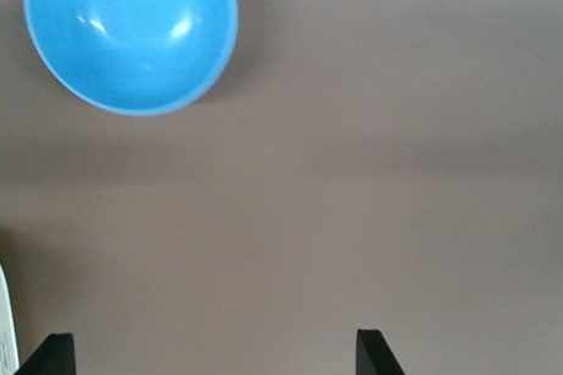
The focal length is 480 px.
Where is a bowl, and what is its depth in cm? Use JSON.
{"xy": [130, 5], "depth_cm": 34.6}
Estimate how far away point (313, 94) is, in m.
0.394
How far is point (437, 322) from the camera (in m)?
0.497
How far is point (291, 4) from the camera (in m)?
0.366
